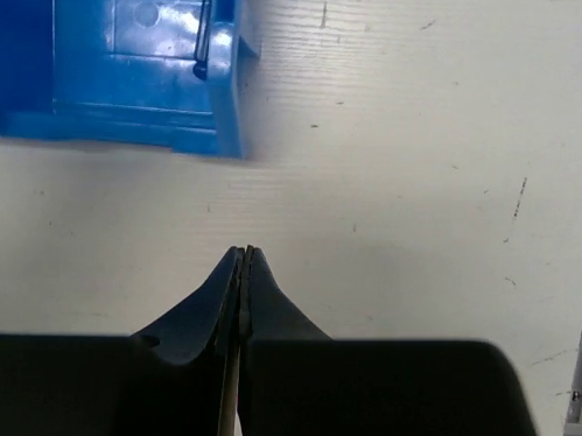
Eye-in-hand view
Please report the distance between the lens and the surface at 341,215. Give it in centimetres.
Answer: Roughly 30.8 centimetres.
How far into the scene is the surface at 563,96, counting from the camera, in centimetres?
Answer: Roughly 28.6 centimetres.
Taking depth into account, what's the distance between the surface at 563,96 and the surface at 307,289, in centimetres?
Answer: Roughly 20.3 centimetres.
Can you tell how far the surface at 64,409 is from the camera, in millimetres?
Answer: Roughly 30 millimetres.
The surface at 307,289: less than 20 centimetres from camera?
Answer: No.
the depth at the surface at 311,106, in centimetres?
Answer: Roughly 29.3 centimetres.
